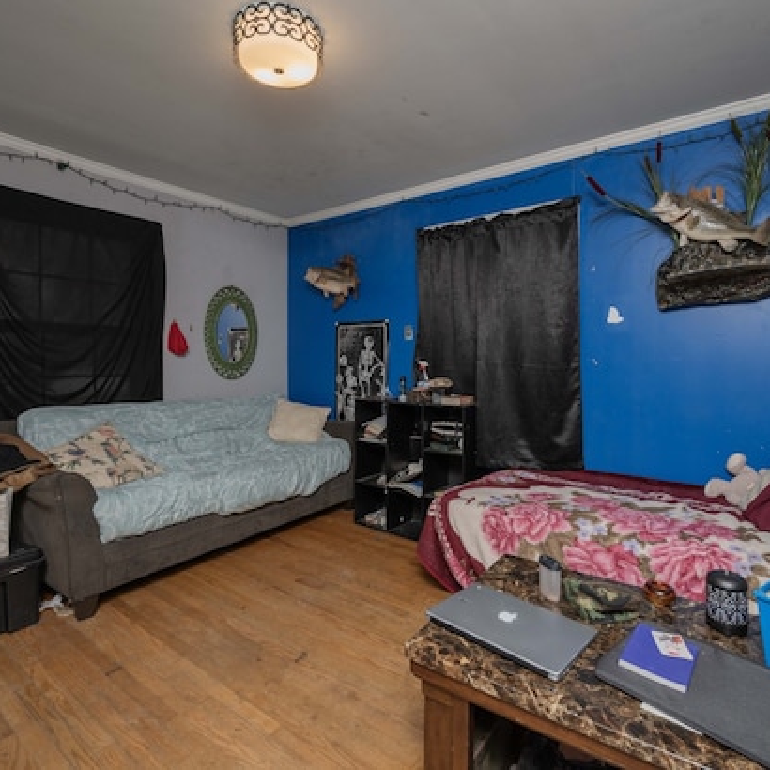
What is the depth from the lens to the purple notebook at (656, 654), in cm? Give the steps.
Edges: (624, 641), (693, 669)
Physical size across the line of sight ≈ 16.4 cm
Apparent size = sqrt((693 - 624)^2 + (669 - 641)^2) = 74 px
Focal length ≈ 470 px
Depth = focal length * physical size / apparent size = 470 * 16.4 / 74 = 104.2 cm
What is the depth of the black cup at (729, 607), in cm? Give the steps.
Edges: (726, 570), (727, 636)
Physical size across the line of sight ≈ 16.3 cm
Apparent size = sqrt((727 - 726)^2 + (636 - 570)^2) = 66 px
Depth = focal length * physical size / apparent size = 470 * 16.3 / 66 = 116.1 cm
